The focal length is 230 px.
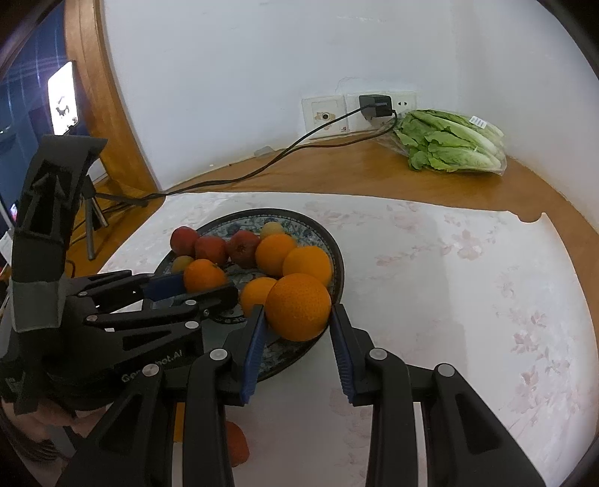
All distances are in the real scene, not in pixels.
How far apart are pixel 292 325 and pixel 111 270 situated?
293 mm

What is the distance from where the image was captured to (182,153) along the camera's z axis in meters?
0.387

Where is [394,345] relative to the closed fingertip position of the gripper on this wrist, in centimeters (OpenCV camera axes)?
(6.0, 2.4, 0.3)

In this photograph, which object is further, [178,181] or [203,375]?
[178,181]

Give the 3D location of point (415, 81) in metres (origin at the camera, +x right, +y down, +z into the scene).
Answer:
(0.258, -0.381, 0.368)

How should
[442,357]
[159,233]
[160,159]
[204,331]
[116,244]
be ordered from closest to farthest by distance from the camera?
[442,357], [204,331], [159,233], [116,244], [160,159]

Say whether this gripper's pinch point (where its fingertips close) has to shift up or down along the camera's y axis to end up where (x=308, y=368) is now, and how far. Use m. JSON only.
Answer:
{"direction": "down", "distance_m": 0.037}

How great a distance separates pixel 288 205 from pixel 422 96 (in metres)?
0.442

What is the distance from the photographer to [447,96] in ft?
1.286

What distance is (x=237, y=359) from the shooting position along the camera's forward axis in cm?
7.5

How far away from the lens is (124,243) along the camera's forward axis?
0.286 metres

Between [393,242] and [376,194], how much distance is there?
92 mm

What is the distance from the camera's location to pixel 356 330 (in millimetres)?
94

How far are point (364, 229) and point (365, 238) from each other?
0.044 ft

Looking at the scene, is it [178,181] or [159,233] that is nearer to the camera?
[159,233]

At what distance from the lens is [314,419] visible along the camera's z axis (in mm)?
109

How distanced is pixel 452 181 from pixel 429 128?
10.0 centimetres

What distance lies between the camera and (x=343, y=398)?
0.378 ft

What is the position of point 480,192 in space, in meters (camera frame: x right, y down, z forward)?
(0.244, -0.081, 0.238)

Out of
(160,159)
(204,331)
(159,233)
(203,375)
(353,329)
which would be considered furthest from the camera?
(160,159)

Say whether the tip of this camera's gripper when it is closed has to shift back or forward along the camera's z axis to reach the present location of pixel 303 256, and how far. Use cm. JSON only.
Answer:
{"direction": "forward", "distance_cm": 2.0}

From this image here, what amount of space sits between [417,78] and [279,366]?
0.586 meters

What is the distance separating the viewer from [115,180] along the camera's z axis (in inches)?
13.91

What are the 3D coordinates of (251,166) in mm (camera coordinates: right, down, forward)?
(-89, -153, 394)

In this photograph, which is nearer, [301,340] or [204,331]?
[301,340]

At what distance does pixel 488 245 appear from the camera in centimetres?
16.5

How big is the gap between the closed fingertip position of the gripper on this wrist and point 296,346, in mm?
21
